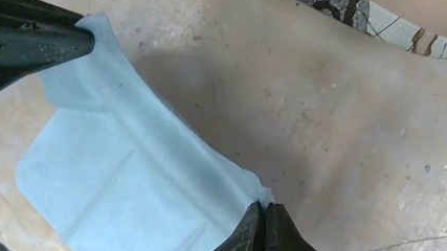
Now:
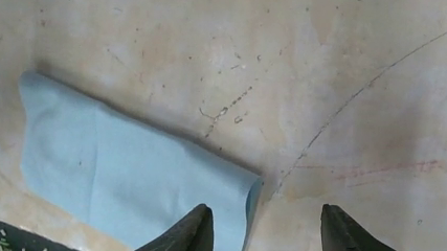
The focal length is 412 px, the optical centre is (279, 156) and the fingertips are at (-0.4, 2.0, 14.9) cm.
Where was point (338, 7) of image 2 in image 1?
[387, 176]
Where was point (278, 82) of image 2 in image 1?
[311, 211]
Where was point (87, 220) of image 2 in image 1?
[68, 246]
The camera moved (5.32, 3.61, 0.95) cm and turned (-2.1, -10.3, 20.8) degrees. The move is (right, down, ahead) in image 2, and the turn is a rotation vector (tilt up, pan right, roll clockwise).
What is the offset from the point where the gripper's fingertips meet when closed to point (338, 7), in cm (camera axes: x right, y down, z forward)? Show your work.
Same point in image 1: (387, 176)
Lens distortion: small
With the camera's turn undone = (387, 176) rotated by (2.1, 10.3, -20.8) degrees = (467, 106)
Parallax in x = 467 − 338 = 129 px
Pixels from centre = 467 − 279 = 188 px
Depth = (focal length × move right − pixels from centre × move ahead) / parallax = (412 × 5.32 − 188 × 0.95) / 129 = (2191.84 − 178.6) / 129 = 2013.24 / 129 = 15.6 cm
Right of the camera = (x − centre x) × depth / focal length = (338 − 279) × 15.6 / 412 = 2.2 cm
Down from the camera = (y − centre y) × depth / focal length = (7 − 156) × 15.6 / 412 = -5.6 cm
Offset = (right, down, depth) − fingertips = (2.2, -5.6, 15.6) − (-0.4, 2.0, 14.9) = (2.6, -7.6, 0.7) cm
Between the fingers? no
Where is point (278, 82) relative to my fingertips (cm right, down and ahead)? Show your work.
Same point in image 1: (311, 211)
Lens distortion: small
With the camera's turn undone = (311, 211) rotated by (2.1, 10.3, -20.8) degrees = (401, 169)
Parallax in x = 401 − 278 = 123 px
Pixels from centre = 401 − 279 = 122 px
Depth = (focal length × move right − pixels from centre × move ahead) / parallax = (412 × 5.32 − 122 × 0.95) / 123 = (2191.84 − 115.9) / 123 = 2075.94 / 123 = 16.9 cm
Right of the camera = (x − centre x) × depth / focal length = (278 − 279) × 16.9 / 412 = 0.0 cm
Down from the camera = (y − centre y) × depth / focal length = (82 − 156) × 16.9 / 412 = -3.0 cm
Offset = (right, down, depth) − fingertips = (0.0, -3.0, 16.9) − (-0.4, 2.0, 14.9) = (0.4, -5.0, 2.0) cm
Between the fingers? no
